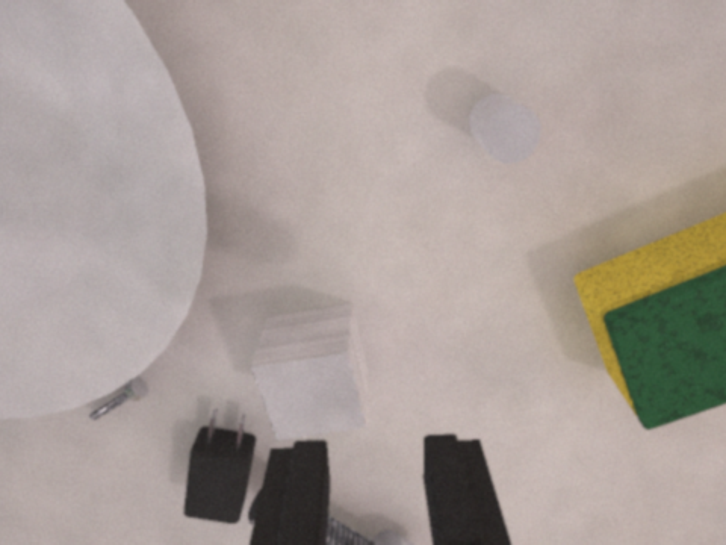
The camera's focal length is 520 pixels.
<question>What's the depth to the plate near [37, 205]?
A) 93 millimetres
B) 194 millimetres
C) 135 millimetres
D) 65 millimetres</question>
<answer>B</answer>
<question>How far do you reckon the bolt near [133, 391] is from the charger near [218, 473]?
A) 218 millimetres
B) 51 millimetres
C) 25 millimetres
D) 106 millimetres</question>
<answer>B</answer>
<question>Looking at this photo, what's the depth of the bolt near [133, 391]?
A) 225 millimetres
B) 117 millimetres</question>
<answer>A</answer>
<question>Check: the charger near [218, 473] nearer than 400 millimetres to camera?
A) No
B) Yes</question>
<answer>B</answer>
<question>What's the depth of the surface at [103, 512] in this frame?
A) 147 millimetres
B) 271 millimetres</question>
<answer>B</answer>
